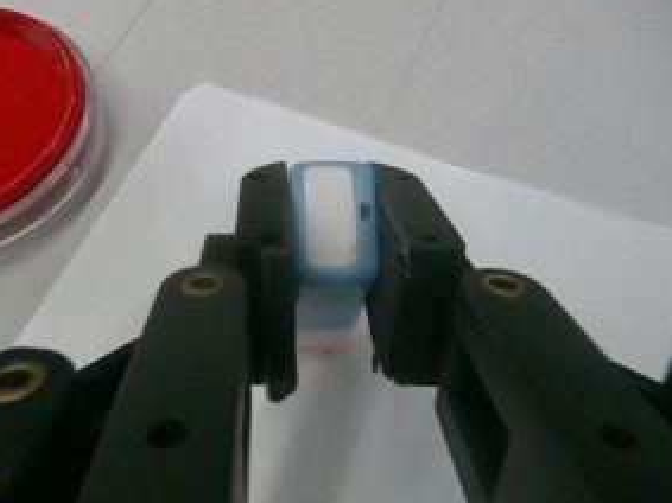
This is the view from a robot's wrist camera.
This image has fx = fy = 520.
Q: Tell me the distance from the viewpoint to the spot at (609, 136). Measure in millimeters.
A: 159 millimeters
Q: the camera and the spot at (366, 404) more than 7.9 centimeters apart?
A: yes
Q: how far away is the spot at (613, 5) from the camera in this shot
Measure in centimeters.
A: 18.2 centimeters
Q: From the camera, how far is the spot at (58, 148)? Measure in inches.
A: 5.1 inches
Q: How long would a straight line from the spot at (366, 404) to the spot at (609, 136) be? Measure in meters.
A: 0.107 meters
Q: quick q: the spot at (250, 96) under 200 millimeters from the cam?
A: yes
